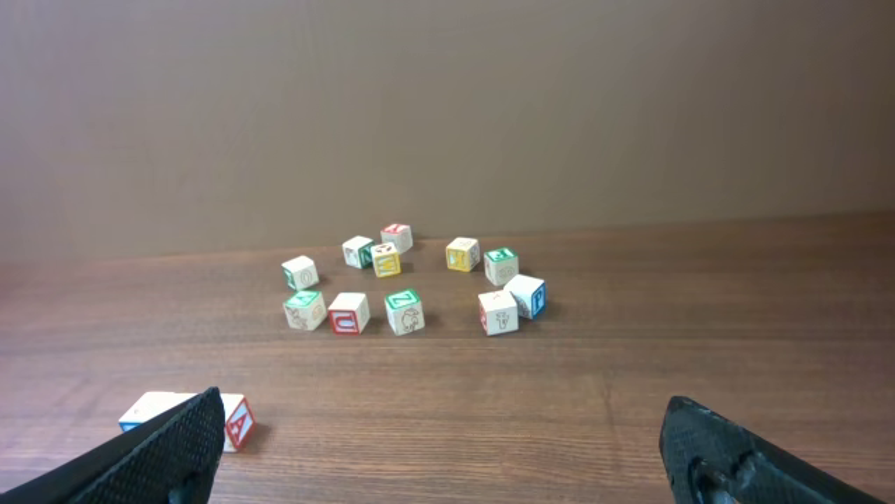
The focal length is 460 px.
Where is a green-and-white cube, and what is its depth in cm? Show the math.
Location: (402, 301)
Opposite edges: (399, 291), (410, 332)
Size in pixels = √((410 - 399)² + (332 - 291)²) = 42 px
Physical size ≈ 4.1 cm
Distance = focal length · physical size / size in pixels = 460 · 4.1 / 42 = 44.9 cm
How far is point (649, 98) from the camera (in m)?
0.541
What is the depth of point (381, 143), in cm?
59.7
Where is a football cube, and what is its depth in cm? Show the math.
Location: (526, 287)
Opposite edges: (517, 274), (540, 311)
Size in pixels = √((540 - 517)² + (311 - 274)²) = 44 px
Physical size ≈ 4.2 cm
Distance = focal length · physical size / size in pixels = 460 · 4.2 / 44 = 43.9 cm
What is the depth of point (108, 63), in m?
0.581
